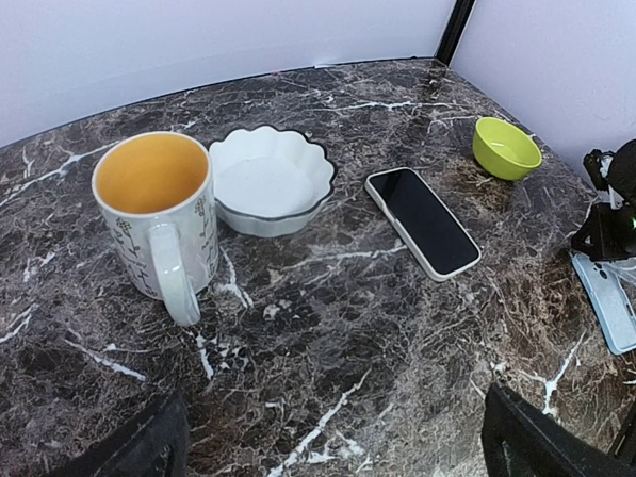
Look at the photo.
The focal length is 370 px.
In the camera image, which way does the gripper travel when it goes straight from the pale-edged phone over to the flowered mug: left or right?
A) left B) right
A
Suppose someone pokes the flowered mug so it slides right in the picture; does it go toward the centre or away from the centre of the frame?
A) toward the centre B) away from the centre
A
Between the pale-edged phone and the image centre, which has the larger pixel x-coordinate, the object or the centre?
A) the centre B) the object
B
